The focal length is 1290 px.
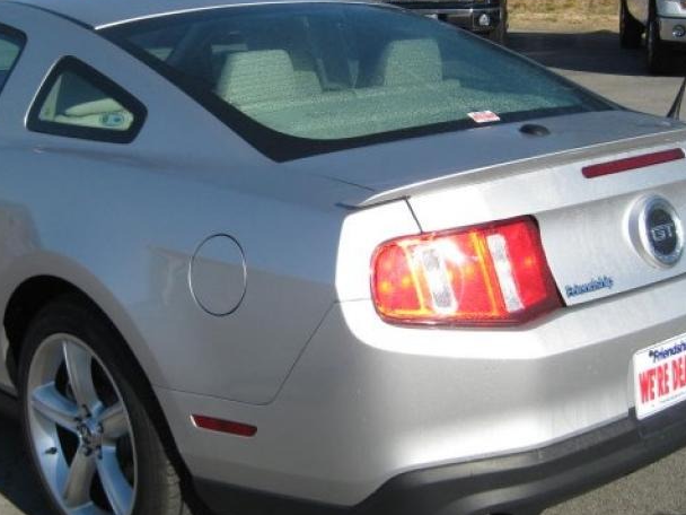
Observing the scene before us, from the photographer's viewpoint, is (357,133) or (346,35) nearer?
(357,133)

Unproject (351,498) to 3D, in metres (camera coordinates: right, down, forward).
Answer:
(0.02, 0.57, 3.09)

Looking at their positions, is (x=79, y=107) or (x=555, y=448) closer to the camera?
(x=555, y=448)

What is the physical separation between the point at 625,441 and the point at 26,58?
87.2 inches

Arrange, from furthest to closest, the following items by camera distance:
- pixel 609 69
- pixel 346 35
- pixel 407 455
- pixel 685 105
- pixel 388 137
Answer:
pixel 609 69, pixel 685 105, pixel 346 35, pixel 388 137, pixel 407 455

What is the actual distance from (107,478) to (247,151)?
3.38ft

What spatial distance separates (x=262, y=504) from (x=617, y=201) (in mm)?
1192

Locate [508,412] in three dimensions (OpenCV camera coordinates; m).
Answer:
(0.39, 0.36, 3.07)

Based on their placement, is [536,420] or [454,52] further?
[454,52]

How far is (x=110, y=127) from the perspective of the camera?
3.79 meters

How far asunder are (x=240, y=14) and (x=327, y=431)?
1.76 meters

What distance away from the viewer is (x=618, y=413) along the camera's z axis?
10.8 ft

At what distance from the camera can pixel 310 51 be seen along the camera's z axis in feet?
13.7

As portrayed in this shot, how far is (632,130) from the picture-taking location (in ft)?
12.4

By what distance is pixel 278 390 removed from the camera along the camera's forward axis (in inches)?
123

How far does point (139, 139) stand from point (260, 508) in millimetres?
1114

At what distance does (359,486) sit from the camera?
3067mm

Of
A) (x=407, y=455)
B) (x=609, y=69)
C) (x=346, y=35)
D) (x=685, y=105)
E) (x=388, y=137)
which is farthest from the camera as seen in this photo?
(x=609, y=69)

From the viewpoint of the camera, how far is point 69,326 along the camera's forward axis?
361cm

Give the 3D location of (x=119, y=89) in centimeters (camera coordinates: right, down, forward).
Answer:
(-66, -50, 379)

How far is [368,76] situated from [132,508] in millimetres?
1590

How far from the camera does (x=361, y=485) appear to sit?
10.1ft

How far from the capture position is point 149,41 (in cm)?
396
